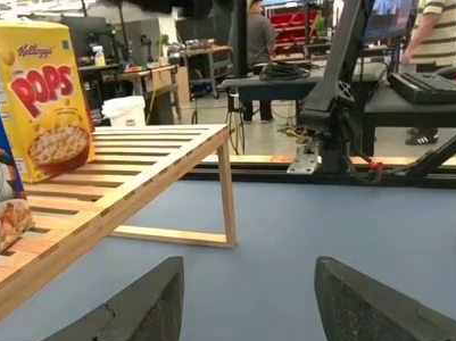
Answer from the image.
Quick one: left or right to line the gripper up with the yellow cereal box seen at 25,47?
Left.
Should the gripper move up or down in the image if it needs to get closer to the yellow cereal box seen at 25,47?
Up.
